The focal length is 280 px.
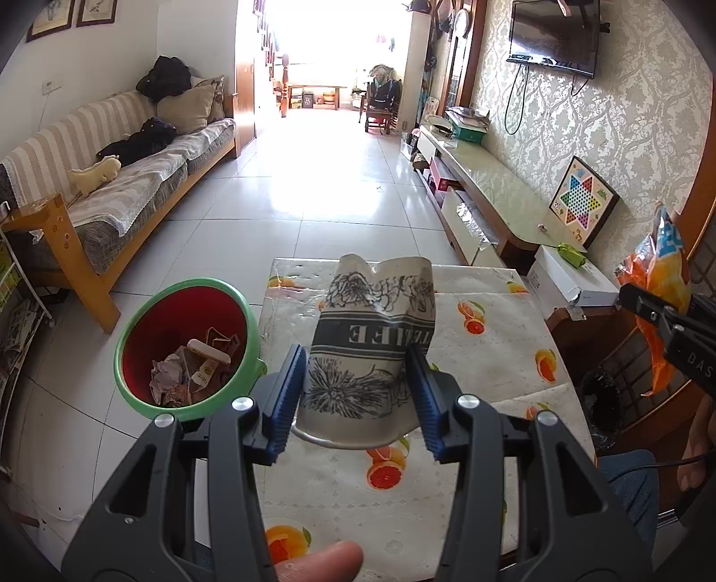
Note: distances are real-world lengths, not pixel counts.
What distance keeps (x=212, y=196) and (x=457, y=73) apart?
2189mm

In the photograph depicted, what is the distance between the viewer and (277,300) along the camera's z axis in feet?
1.468

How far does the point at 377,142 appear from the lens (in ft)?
8.867

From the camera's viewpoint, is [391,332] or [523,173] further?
[523,173]

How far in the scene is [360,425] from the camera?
9.3 cm

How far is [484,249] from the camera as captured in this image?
3.360 ft

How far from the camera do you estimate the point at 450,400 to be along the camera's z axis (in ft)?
0.256

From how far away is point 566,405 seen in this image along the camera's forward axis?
33.2 cm

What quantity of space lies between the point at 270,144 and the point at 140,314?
254.6cm

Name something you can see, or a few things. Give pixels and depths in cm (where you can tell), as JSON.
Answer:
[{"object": "white box", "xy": [573, 278], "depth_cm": 64.0}, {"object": "bin", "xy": [134, 331], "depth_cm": 34.5}, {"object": "striped sofa", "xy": [112, 179]}, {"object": "long low TV cabinet", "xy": [492, 188], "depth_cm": 106.8}, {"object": "table", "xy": [483, 354], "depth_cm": 40.7}, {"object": "crushed paper cup", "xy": [372, 340], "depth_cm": 10.3}]

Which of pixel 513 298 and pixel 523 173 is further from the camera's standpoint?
pixel 523 173

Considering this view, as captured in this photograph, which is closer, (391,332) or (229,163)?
(391,332)

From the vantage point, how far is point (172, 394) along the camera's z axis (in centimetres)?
34.4

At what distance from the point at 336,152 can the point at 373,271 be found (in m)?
2.496

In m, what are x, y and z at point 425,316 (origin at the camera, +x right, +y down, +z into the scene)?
(0.029, 0.015, 0.114)

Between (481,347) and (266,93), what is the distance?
3513 millimetres

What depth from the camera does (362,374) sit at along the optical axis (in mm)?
99

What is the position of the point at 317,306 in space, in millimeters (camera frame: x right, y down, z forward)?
(-63, 41, 449)
